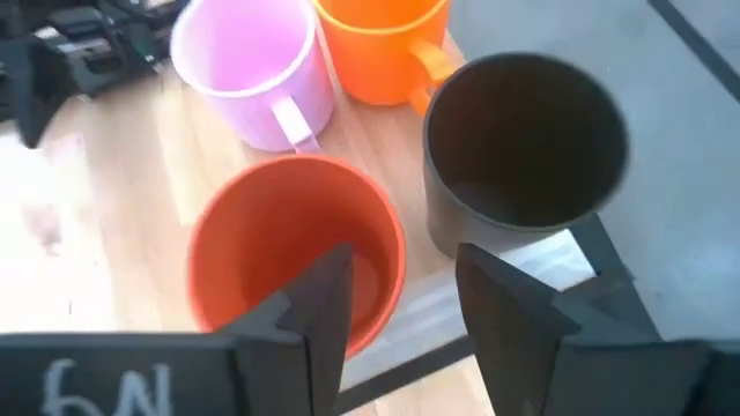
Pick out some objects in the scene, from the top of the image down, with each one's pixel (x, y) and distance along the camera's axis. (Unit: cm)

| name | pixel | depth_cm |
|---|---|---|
| orange mug | [384, 52] | 22.1 |
| pink mug | [261, 64] | 27.8 |

